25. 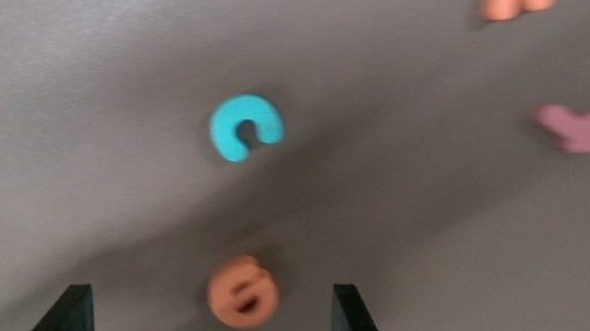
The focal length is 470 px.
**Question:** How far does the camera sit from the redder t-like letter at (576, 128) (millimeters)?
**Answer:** roughly 180 millimeters

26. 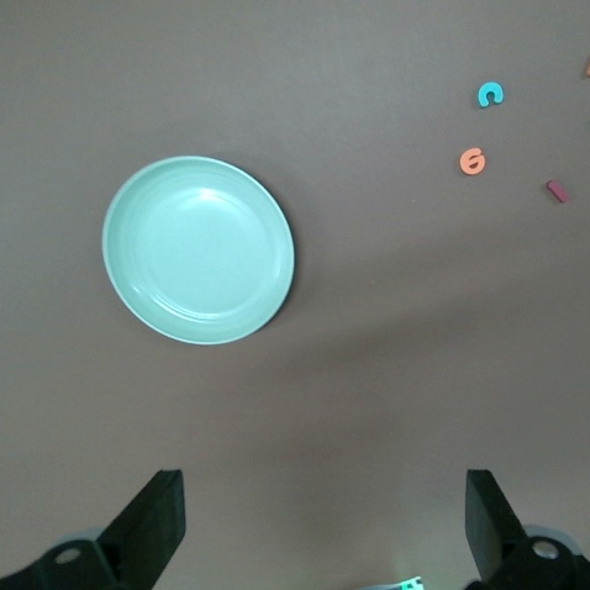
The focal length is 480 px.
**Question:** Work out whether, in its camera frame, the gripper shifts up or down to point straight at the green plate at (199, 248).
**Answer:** up

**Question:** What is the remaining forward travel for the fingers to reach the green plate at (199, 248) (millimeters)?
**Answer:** roughly 356 millimeters

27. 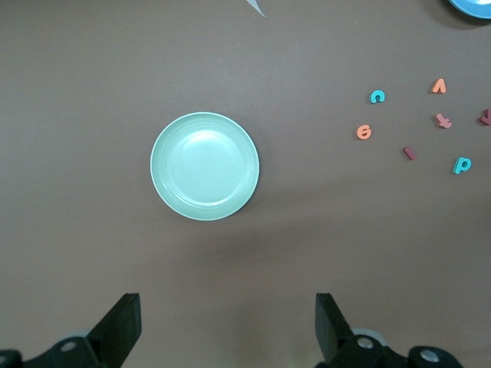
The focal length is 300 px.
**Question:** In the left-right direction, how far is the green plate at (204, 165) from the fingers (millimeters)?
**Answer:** left 71 millimeters

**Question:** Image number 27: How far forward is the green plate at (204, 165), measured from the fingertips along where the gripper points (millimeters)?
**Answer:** roughly 398 millimeters

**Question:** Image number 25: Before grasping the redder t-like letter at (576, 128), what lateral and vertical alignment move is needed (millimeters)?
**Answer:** right 141 millimeters, then up 59 millimeters

